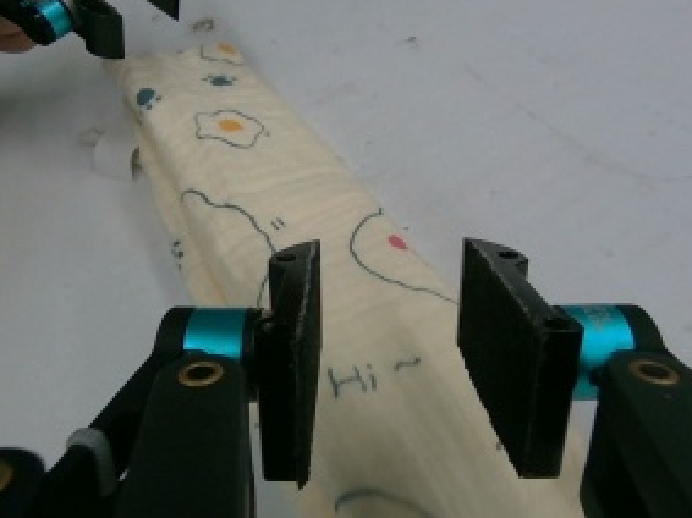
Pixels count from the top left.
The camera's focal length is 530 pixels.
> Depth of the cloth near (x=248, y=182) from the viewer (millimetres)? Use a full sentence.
From the lens, the cloth near (x=248, y=182) is about 203 millimetres away.
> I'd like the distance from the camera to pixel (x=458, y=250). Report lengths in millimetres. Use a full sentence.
From the lens, pixel (x=458, y=250) is about 199 millimetres away.
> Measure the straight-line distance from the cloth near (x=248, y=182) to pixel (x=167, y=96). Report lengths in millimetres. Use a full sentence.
The segment joining the cloth near (x=248, y=182) and pixel (x=167, y=96) has a length of 75 millimetres.
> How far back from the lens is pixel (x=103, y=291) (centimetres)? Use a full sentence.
In camera coordinates, pixel (x=103, y=291) has a depth of 22 centimetres.
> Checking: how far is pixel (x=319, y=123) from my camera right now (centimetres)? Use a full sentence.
In this image, the depth of pixel (x=319, y=123) is roughly 27 centimetres.
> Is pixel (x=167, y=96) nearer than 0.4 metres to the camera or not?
yes
